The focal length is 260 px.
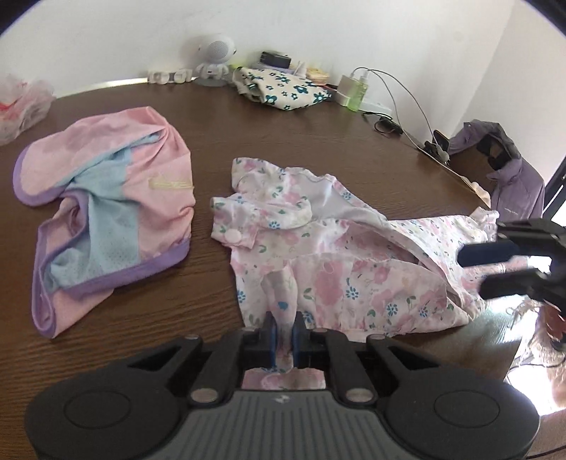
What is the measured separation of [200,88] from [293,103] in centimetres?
20.8

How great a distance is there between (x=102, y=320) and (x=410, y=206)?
0.394 m

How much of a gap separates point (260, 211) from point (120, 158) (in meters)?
0.165

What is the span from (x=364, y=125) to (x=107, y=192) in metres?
0.587

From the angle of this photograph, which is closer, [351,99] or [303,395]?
[303,395]

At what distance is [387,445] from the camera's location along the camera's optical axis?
0.041m

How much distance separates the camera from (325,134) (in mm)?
435

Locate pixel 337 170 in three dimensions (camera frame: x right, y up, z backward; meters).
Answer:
(0.078, 0.122, -0.354)

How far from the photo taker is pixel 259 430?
4.7 centimetres

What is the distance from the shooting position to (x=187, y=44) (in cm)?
43.3

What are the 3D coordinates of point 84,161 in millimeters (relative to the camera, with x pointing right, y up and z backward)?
(-206, 99, -202)

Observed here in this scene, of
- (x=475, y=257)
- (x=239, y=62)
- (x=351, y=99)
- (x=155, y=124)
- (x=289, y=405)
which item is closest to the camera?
(x=289, y=405)

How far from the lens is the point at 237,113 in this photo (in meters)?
0.403

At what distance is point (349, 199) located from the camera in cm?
25.3

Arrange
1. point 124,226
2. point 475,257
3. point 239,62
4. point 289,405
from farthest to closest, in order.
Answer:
point 239,62 > point 124,226 > point 475,257 > point 289,405

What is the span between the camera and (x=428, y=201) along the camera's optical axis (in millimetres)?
389

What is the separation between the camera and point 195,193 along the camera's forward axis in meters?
0.246

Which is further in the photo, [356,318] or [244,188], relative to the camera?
[244,188]

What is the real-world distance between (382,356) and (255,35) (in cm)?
71.8

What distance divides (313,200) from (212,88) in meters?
0.433

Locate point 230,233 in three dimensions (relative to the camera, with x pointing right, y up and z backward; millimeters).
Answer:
(-42, 18, -209)

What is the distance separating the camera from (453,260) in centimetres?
28.2

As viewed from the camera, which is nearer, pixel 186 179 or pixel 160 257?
pixel 160 257
